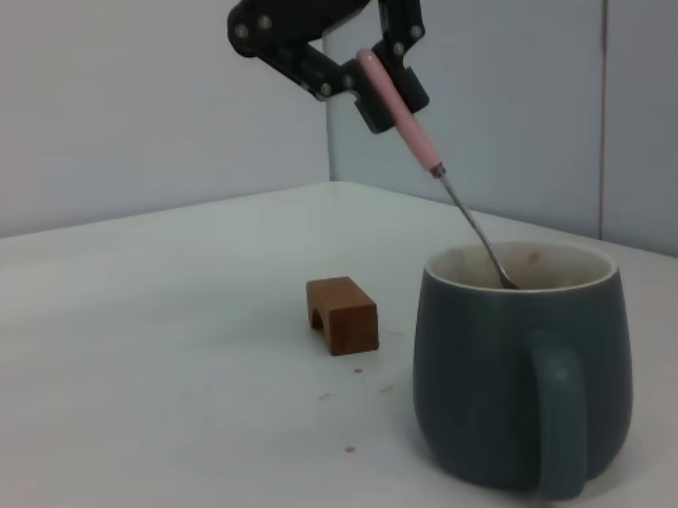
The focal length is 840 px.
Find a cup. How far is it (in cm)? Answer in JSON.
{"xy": [523, 395], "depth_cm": 32.1}
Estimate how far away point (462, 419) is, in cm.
33.8
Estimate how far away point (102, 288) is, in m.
0.664
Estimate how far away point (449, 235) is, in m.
0.755
